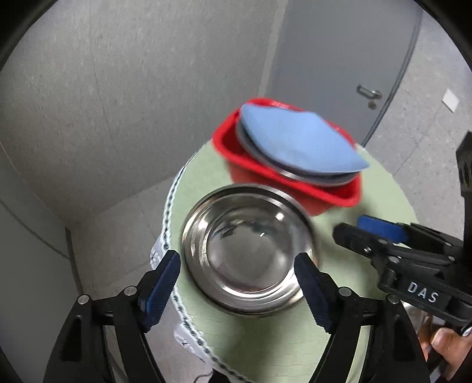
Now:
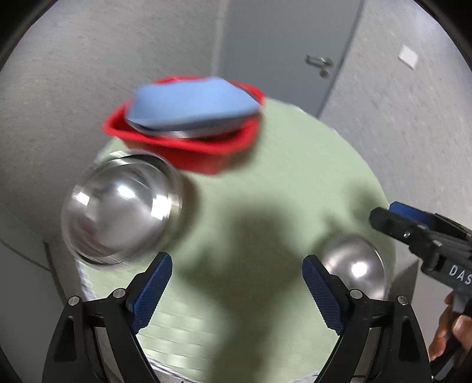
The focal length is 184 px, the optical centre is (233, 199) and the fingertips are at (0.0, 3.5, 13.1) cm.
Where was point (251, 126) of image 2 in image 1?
[357, 180]
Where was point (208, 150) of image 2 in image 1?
[328, 199]
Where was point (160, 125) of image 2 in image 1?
[287, 165]
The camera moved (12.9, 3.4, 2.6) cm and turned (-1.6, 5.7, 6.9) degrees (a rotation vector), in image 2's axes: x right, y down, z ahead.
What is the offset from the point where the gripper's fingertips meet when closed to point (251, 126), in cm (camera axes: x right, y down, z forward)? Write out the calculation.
Match in image 1: (357, 180)
Lens distortion: too large to triangulate
Depth by eye ≈ 23.5 cm
Right of the camera ≈ 2.4 cm
Down from the camera ≈ -10.0 cm
From the fingertips = (right, down, depth) - fingertips = (2.4, -10.0, 23.5) - (0.0, 3.5, 13.1) = (2.4, -13.5, 10.4) cm
Between the fingers? no
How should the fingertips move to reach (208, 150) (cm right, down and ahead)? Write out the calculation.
Match in image 1: (328, 199)
Lens distortion: too large to triangulate
Depth by eye ≈ 20.3 cm
Right of the camera ≈ -2.8 cm
Down from the camera ≈ -5.6 cm
From the fingertips = (right, down, depth) - fingertips = (-2.8, -5.6, 20.3) - (0.0, 3.5, 13.1) = (-2.8, -9.1, 7.2) cm
Between the fingers? no
